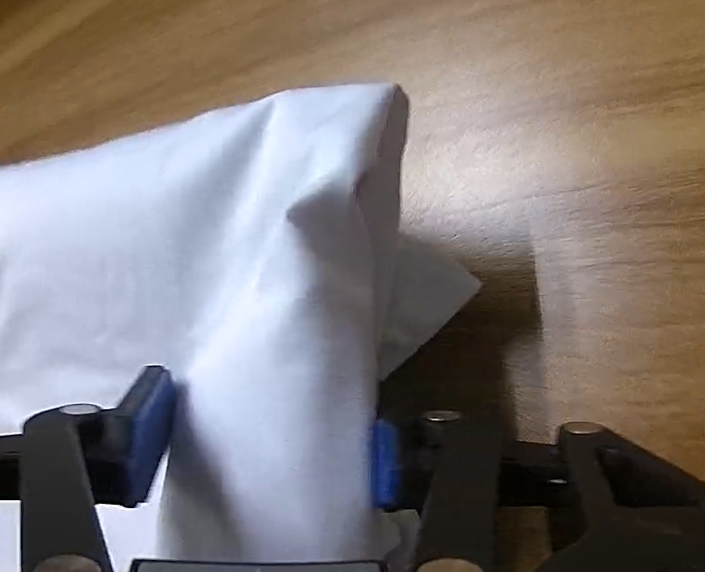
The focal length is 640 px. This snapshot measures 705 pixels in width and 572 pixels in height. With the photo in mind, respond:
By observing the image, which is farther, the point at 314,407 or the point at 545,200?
the point at 545,200

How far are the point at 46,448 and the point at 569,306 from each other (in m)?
0.132

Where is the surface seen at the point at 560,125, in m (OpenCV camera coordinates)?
(0.062, -0.045, 0.180)

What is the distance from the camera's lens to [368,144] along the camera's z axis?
120 millimetres

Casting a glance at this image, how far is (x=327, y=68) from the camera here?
8.98 inches

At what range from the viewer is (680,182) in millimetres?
159

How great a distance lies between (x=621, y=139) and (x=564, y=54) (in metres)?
0.035

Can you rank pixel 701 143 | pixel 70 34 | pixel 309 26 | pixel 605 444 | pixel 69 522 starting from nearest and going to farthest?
1. pixel 69 522
2. pixel 605 444
3. pixel 701 143
4. pixel 309 26
5. pixel 70 34

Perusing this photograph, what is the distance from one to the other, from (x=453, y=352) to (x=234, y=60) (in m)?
0.152

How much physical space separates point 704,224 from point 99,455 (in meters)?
0.150

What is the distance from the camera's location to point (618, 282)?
0.532 feet

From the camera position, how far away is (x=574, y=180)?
174 mm

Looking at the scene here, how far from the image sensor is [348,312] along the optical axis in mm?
123

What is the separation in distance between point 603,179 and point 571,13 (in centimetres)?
5.8

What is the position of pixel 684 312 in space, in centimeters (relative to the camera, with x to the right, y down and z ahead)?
(8.5, 0.8, 15.1)

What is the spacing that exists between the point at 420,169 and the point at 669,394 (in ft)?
0.330

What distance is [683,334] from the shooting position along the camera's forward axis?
0.493ft

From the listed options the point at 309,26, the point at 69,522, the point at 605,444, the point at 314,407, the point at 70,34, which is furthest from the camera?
the point at 70,34

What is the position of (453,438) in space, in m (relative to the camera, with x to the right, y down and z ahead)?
(0.015, 0.023, 0.096)

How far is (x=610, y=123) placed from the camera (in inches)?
6.80

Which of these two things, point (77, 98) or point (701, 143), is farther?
point (77, 98)

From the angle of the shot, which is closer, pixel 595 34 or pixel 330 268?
pixel 330 268

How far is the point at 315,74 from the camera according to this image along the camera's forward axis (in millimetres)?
230
